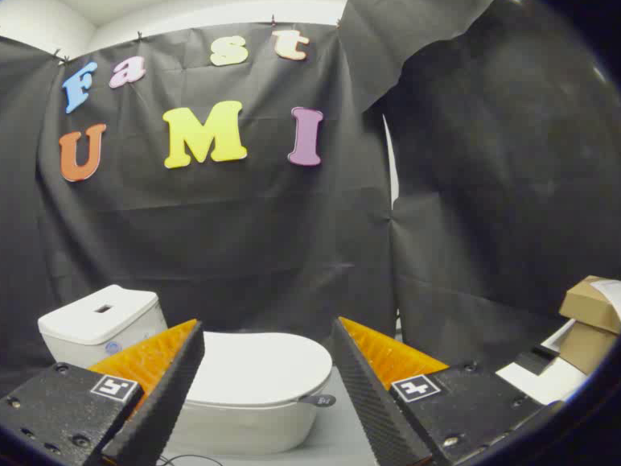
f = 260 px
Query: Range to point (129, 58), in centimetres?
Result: 83.7 cm
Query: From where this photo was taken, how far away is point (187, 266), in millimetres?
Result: 1160 mm
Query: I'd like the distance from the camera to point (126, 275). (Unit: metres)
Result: 1.085 m
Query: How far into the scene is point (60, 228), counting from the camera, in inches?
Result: 36.0 in
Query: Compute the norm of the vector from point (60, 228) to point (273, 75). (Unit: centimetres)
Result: 149.4 cm
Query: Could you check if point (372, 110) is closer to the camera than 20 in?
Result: no
